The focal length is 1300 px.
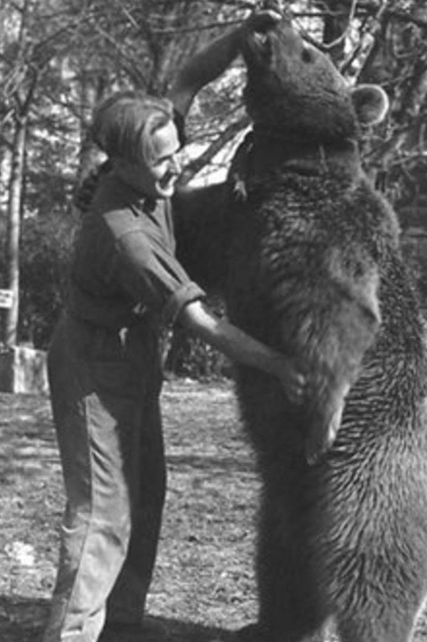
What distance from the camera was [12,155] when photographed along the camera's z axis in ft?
50.3

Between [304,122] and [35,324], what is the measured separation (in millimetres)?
13307

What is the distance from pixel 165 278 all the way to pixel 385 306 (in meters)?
0.75

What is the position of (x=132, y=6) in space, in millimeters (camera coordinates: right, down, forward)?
(-600, -2330, 9658)

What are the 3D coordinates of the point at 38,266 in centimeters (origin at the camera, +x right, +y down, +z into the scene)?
(-232, -72, 1729)

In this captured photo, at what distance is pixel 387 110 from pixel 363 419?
1.26m

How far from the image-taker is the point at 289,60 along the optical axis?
407cm

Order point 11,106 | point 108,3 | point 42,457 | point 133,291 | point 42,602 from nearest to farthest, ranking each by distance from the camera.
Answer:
point 133,291 → point 42,602 → point 42,457 → point 108,3 → point 11,106

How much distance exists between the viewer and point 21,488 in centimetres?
719

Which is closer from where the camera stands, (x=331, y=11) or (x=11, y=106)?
(x=331, y=11)

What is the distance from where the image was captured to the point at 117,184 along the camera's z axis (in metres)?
4.00

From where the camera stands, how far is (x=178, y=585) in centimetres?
542

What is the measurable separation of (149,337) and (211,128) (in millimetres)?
7062

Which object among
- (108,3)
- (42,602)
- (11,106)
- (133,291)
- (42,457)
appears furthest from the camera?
(11,106)

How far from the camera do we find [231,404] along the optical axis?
37.3 feet

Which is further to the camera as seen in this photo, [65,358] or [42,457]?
[42,457]

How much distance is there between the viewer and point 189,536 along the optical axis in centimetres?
624

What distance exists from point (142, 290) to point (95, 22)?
7004 mm

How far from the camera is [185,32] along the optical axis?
9.49m

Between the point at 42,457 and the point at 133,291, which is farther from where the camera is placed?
the point at 42,457

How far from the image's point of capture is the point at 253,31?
4.15m

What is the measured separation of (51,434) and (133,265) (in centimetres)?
550

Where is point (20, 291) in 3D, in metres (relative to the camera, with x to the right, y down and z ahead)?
(-2.55, -0.39, 17.19)
